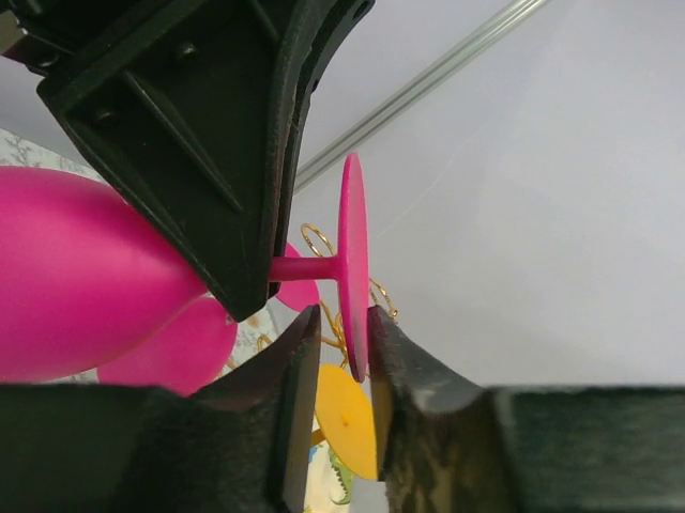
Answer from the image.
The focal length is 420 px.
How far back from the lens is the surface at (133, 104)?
Looks like 12 cm.
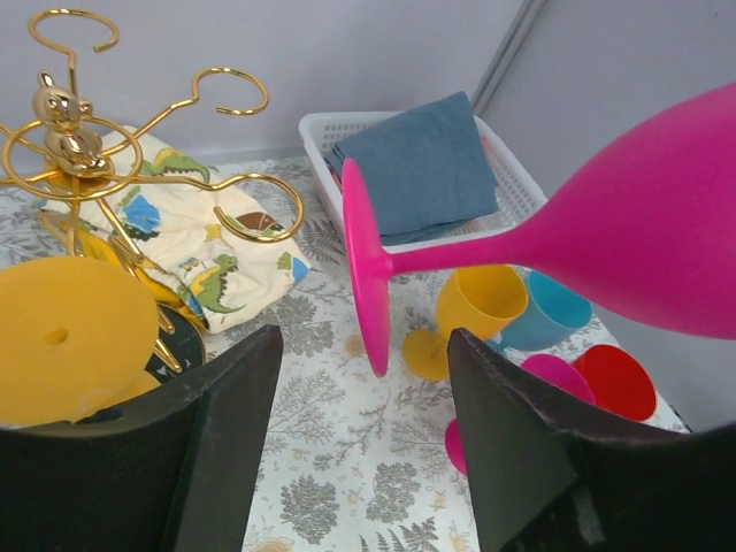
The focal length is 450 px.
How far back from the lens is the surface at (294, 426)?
Looks like 48 cm.
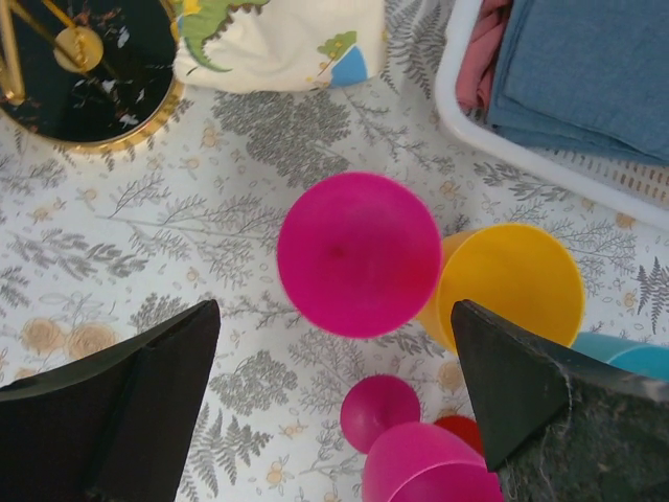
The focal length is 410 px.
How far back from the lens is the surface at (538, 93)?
Looks like 34 cm.
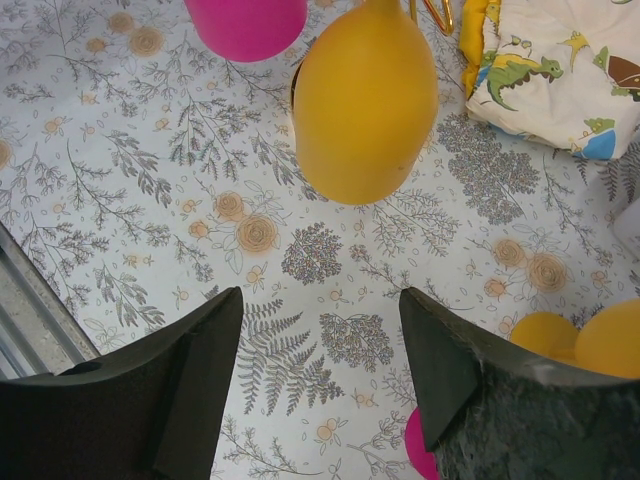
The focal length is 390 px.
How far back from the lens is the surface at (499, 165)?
Looks like 41 cm.
